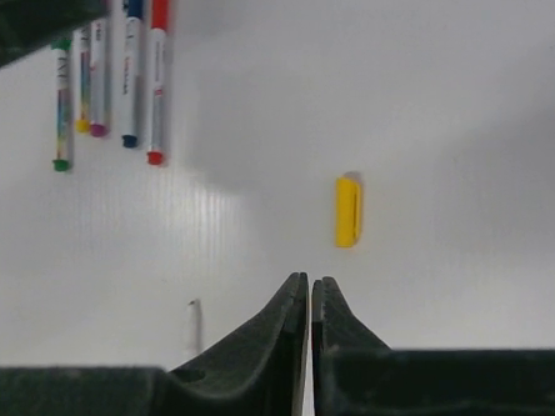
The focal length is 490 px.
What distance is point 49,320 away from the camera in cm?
38.2

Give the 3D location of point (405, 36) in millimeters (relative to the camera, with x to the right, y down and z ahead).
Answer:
(79, -106, 300)

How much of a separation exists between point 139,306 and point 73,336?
6.2cm

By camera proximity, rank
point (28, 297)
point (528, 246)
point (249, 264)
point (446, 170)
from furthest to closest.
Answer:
point (28, 297), point (249, 264), point (446, 170), point (528, 246)

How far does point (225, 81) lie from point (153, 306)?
0.535ft

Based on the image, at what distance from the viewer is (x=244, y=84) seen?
1.125 feet

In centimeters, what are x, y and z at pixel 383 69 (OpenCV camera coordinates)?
(6.6, -8.6, 30.2)

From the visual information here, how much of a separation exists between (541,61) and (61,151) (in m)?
0.341

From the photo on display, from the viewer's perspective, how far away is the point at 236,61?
34.8 cm

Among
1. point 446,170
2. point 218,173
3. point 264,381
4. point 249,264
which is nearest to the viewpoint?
point 264,381

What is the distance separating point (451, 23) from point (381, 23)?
0.043 m

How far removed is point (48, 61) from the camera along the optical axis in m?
0.425

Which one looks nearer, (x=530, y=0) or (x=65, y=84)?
(x=530, y=0)

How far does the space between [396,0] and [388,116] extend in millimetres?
76

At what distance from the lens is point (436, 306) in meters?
0.267

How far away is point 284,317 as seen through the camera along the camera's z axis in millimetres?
106

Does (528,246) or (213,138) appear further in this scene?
(213,138)

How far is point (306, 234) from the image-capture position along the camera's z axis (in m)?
0.306

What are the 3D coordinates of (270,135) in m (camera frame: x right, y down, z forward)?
(-0.004, -0.047, 0.328)

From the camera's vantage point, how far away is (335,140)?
308mm

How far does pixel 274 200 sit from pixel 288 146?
0.036 meters

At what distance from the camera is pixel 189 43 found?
0.368 metres

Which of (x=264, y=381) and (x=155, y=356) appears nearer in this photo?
(x=264, y=381)
